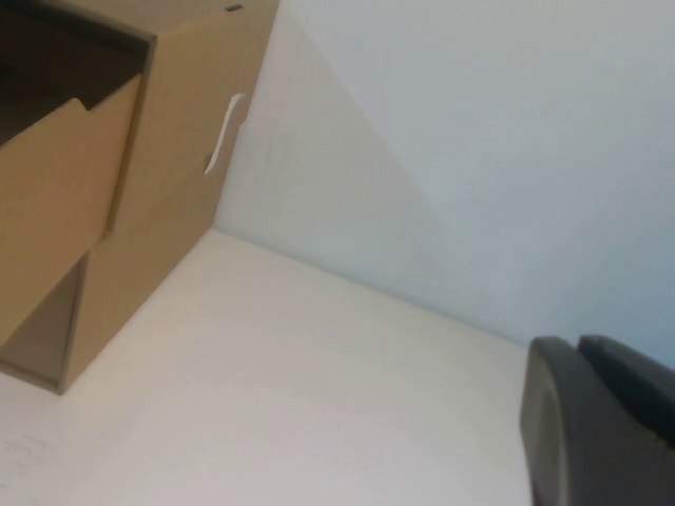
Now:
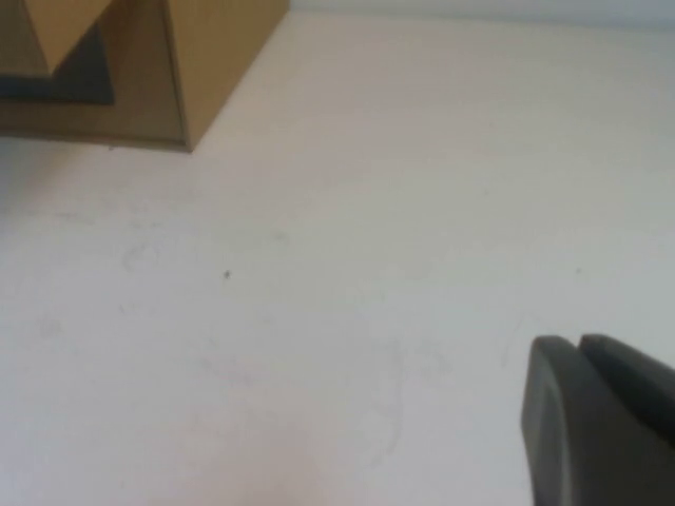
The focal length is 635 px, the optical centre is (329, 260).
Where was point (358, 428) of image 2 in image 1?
out of view
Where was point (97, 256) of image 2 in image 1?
out of view
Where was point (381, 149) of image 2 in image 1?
[240, 440]
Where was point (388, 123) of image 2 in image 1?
[256, 409]
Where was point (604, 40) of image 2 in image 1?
[460, 356]
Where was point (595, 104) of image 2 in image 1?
[431, 432]
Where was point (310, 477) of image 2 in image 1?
out of view
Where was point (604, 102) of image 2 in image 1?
[440, 432]
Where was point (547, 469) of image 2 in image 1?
on the gripper
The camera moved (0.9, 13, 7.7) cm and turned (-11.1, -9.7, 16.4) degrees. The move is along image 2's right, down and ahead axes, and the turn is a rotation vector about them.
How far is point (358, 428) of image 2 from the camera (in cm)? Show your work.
In image 1: out of view, so can't triangulate
Depth by eye ~ 27.2 cm
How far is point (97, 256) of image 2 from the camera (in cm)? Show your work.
In image 1: out of view, so can't triangulate
Depth by eye ~ 36.5 cm
